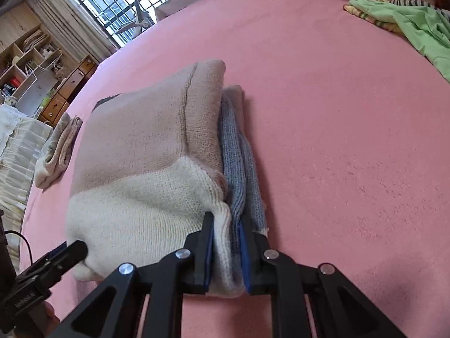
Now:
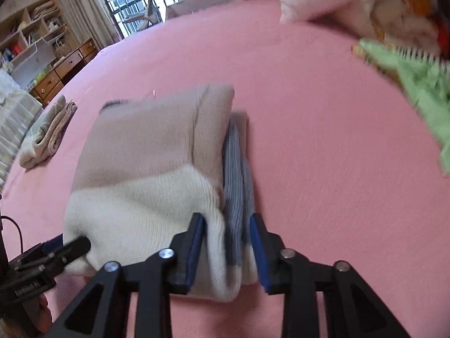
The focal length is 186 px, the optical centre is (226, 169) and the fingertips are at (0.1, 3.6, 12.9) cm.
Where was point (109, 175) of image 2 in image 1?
[102, 174]
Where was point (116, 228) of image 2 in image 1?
[116, 229]
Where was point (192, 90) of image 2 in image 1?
[180, 72]
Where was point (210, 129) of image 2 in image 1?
[203, 109]
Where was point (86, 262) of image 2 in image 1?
[87, 267]
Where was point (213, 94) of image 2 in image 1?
[202, 71]
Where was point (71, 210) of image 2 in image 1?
[70, 216]
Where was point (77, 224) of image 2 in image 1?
[75, 229]
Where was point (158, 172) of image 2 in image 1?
[152, 164]
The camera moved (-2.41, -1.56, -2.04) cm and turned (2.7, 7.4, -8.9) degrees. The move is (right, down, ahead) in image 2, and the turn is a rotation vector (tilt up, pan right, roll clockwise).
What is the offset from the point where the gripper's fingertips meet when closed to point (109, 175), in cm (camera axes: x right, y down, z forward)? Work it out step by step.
In image 1: (102, 174)
Lens distortion: too large to triangulate
Estimated depth ≈ 16.2 cm
Right of the camera ≈ -11.9 cm
Down from the camera ≈ 0.6 cm
Offset = (right, down, depth) − fingertips = (-11.9, 0.6, 16.2) − (0.1, 3.6, 12.9) = (-12.0, -3.0, 3.3) cm
Is that point where the fingertips would close? no
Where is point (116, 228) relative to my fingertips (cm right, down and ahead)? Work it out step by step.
In image 1: (116, 229)
Lens distortion: too large to triangulate
Estimated depth ≈ 13.2 cm
Right of the camera ≈ -9.3 cm
Down from the camera ≈ 5.0 cm
Offset = (right, down, depth) − fingertips = (-9.3, 5.0, 13.2) − (0.1, 3.6, 12.9) = (-9.4, 1.4, 0.3) cm
Is that point where the fingertips would close? no
